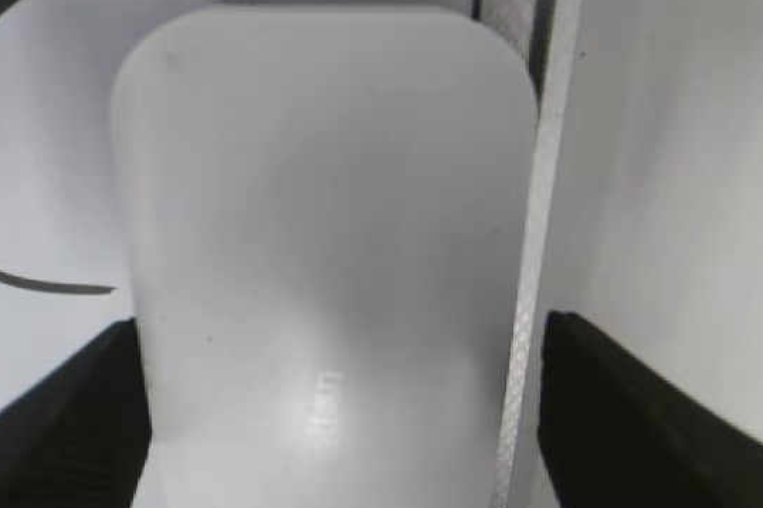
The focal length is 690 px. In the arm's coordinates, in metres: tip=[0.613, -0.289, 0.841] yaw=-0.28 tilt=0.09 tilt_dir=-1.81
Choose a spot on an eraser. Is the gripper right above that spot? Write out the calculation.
Eraser: at (321, 260)
Spot straight below the gripper: (345, 364)
Offset right in the image ≈ -0.004 m
Offset up in the image ≈ 0.024 m
Image right, in the arm's axes = (cos(yaw), sin(yaw)) = (cos(-0.28), sin(-0.28)) = (0.961, -0.276)
Image up, in the arm's axes = (-sin(yaw), cos(yaw)) = (0.276, 0.961)
Move = offset right · image right + offset up · image up = -0.004 · (0.961, -0.276) + 0.024 · (0.276, 0.961) = (0.003, 0.024) m
Goal = tip + move = (0.613, -0.289) + (0.003, 0.024) = (0.616, -0.265) m
Distance to move = √(0.003² + 0.024²) = 0.024 m
Lined up (within 0.02 m)? 0.024 ≥ 0.02, so no
